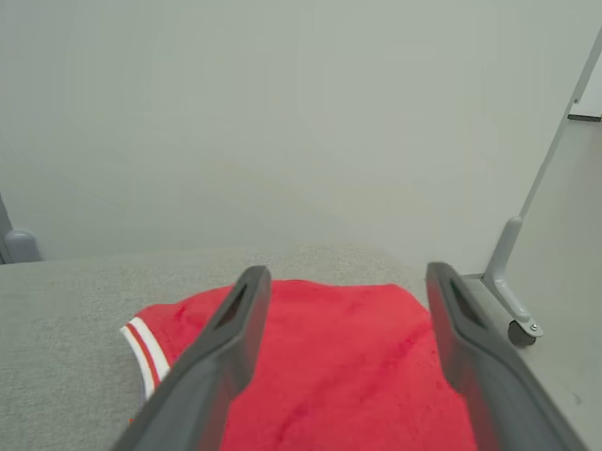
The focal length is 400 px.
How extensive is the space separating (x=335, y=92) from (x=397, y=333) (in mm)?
467

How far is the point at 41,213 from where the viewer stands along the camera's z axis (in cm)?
64.1

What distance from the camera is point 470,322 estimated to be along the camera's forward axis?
0.081 m

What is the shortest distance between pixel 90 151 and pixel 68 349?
395 millimetres

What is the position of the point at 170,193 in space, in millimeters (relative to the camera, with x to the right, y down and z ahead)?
(-214, -51, 672)

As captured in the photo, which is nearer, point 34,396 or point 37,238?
point 34,396

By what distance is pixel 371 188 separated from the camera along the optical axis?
76.1 cm

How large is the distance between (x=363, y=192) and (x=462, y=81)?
26.2cm

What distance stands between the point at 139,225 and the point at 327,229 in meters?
0.337

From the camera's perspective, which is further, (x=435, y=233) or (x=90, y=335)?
(x=435, y=233)

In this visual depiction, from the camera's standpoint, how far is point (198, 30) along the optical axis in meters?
0.559

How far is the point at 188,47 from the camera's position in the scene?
566 millimetres

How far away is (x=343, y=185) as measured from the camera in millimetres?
743

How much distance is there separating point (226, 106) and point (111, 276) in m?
0.338

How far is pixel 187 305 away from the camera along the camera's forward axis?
0.941 ft

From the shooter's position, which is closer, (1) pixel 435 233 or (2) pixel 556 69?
(2) pixel 556 69

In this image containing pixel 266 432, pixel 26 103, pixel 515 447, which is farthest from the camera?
pixel 26 103

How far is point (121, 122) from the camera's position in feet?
1.960

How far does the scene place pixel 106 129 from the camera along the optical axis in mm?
598

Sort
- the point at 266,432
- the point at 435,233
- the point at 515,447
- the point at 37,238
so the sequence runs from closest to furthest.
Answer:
the point at 515,447, the point at 266,432, the point at 37,238, the point at 435,233

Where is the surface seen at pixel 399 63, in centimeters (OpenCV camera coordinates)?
(16.1, -26.4, 64.7)

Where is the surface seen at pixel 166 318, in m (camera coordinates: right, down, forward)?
(-0.092, 0.065, 0.278)

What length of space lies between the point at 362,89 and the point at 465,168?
0.291 meters
